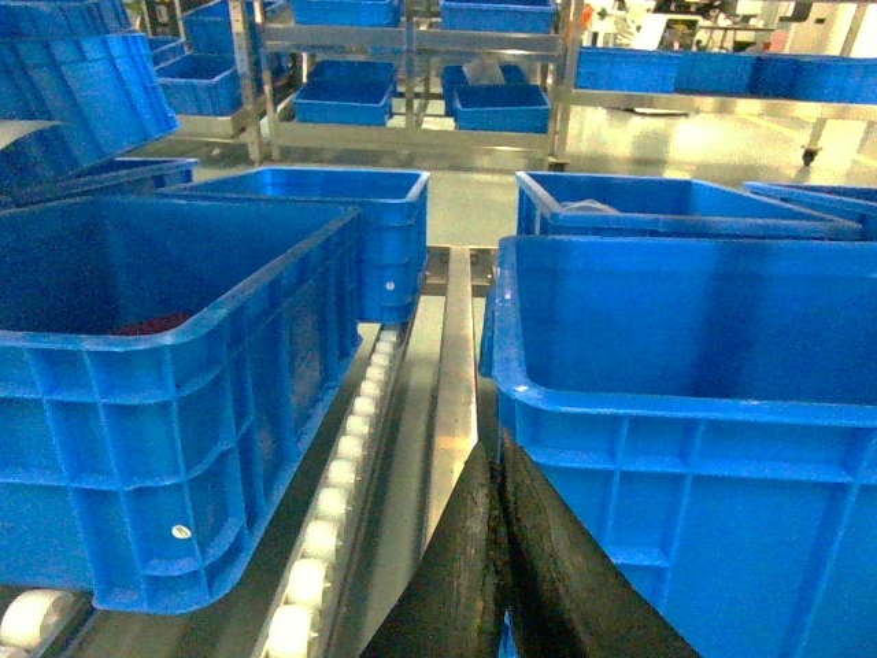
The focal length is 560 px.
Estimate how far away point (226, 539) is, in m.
0.309
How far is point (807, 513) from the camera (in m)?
0.228
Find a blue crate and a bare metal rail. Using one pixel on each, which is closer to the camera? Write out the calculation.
Blue crate: at (166, 398), depth: about 24.9 cm
Bare metal rail: at (452, 398), depth: about 54.3 cm
Depths: 24.9 < 54.3
Closer: blue crate
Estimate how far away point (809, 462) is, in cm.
21.9
